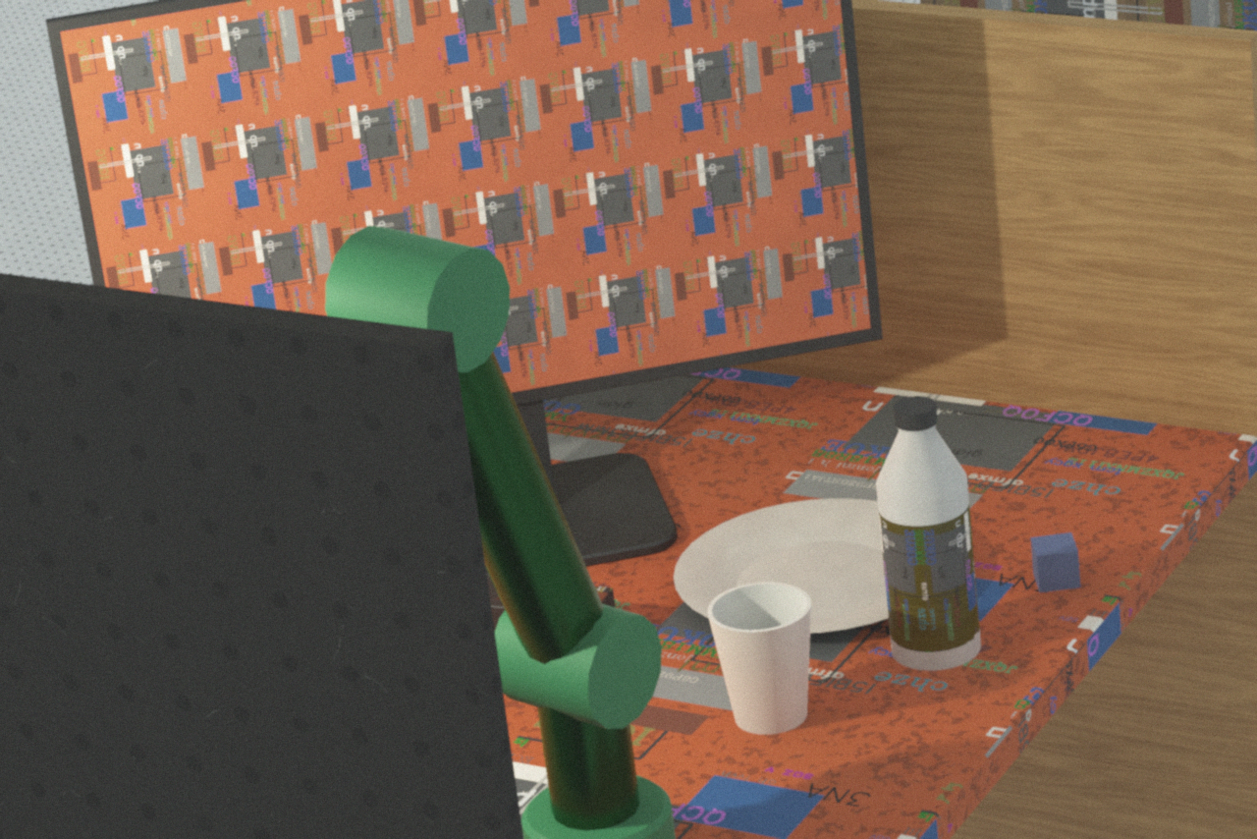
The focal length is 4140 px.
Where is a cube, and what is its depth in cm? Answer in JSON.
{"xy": [1056, 562], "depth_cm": 303.6}
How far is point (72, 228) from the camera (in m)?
6.018
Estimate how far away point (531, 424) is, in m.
3.204
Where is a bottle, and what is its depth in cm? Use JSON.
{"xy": [927, 545], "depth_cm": 291.5}
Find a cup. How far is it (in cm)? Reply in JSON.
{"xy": [764, 653], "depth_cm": 286.5}
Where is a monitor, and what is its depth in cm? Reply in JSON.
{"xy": [515, 146], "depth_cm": 309.6}
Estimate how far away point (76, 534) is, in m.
2.306
